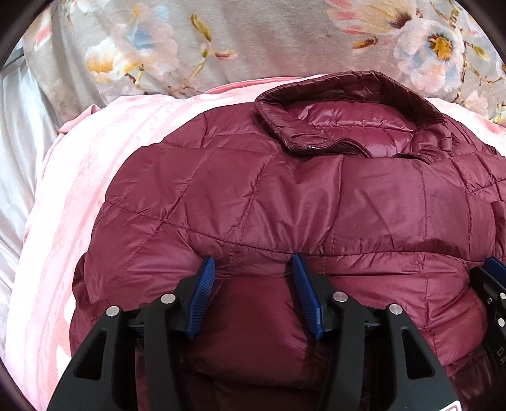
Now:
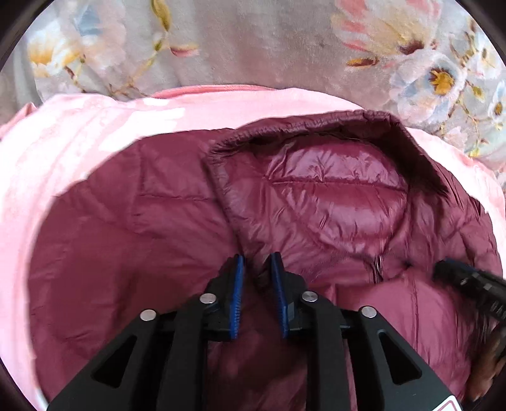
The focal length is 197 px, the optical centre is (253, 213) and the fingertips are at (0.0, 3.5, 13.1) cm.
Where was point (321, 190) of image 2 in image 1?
[337, 130]
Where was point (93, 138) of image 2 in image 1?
[163, 119]
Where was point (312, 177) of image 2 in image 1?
[328, 123]
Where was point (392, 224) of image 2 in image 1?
[399, 151]
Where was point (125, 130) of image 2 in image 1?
[189, 113]
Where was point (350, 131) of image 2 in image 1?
[352, 92]
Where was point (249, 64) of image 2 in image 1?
[277, 61]
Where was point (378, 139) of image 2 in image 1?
[378, 96]
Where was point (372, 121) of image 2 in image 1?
[361, 76]
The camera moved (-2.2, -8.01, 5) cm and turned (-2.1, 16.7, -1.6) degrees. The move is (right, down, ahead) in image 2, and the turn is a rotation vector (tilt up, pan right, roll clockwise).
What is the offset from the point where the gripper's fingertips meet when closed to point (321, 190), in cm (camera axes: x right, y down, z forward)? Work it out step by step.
In image 1: (337, 130)
Lens distortion: too large to triangulate
Estimated depth ≈ 15.7 cm
Right of the camera ≈ 5.7 cm
Down from the camera ≈ -1.9 cm
Offset = (right, down, depth) - fingertips = (5.7, -1.9, 15.7) - (0.0, 3.5, 13.1) = (5.7, -5.4, 2.6) cm
Is that point where the fingertips would close? no
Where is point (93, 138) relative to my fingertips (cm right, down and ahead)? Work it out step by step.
In image 1: (163, 119)
Lens distortion: large, but it mostly cancels out here
Without the rotation = (163, 119) rotated by (2.1, -16.7, 1.6) degrees = (81, 85)
Disparity in y = 85 - 138 = -53 px
Pixels from centre = 85 - 213 = -128 px
Depth = (focal length · move down - pixels from centre · move ahead) / disparity = (197 · (-8.01) - (-128) · 5) / (-53) = (-1577.97 - (-640)) / (-53) = -937.97 / (-53) = 17.7 cm
Right of the camera ≈ -20.7 cm
Down from the camera ≈ -9.8 cm
Offset = (right, down, depth) - fingertips = (-20.7, -9.8, 17.7) - (0.0, 3.5, 13.1) = (-20.7, -13.3, 4.6) cm
Is that point where the fingertips would close? no
